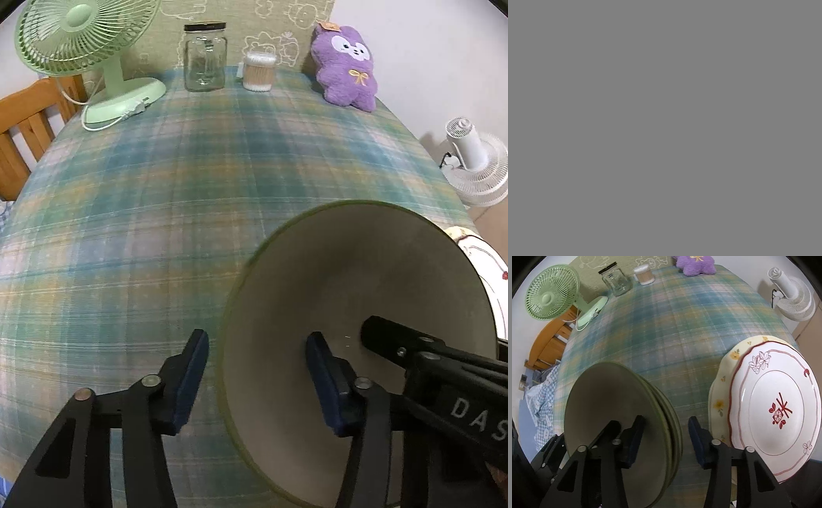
- Find the distance between the yellow floral plate at pixel (719, 403) and the camera. Don't use digits.
- Eleven centimetres.
- What's the distance to pixel (738, 385) from the camera position? Don't use digits.
- Ten centimetres.
- depth from camera for pixel (627, 436)
Don't use digits.
- Eight centimetres.
- Calculate the distance from the yellow floral plate at pixel (719, 403) to pixel (627, 436). Don't use digits.
- Nine centimetres.
